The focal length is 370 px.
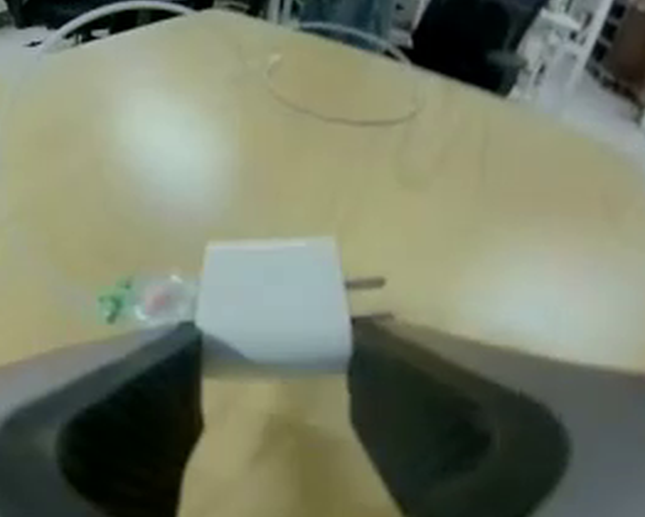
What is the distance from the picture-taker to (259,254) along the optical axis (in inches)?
4.27

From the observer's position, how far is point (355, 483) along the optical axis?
13.3cm

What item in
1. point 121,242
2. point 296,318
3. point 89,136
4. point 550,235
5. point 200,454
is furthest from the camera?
point 550,235

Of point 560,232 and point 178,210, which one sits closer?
point 178,210

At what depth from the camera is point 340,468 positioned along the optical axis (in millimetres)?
135

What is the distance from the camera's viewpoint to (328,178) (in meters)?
0.237

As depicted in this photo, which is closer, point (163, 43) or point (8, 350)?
point (8, 350)

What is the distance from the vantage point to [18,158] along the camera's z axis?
0.176 metres

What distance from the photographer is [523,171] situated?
298 mm

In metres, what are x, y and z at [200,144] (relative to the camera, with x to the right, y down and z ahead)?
(-0.081, -0.074, 0.229)

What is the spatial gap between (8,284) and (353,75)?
356 mm

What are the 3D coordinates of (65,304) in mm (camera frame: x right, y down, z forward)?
(-107, 25, 139)

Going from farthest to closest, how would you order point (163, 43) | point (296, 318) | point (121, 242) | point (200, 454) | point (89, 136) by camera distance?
point (163, 43), point (89, 136), point (121, 242), point (200, 454), point (296, 318)

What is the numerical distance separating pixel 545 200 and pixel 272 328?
26.2cm

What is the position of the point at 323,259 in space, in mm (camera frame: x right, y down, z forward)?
(0, 0, 109)

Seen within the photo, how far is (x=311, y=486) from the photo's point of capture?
130 millimetres

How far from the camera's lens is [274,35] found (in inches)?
15.69

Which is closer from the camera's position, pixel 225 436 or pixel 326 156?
pixel 225 436

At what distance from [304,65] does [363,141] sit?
0.477 feet

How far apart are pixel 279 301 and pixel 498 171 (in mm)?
254

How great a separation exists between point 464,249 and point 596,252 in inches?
4.57

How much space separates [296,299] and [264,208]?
4.34 inches

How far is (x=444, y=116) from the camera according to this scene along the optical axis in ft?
1.103
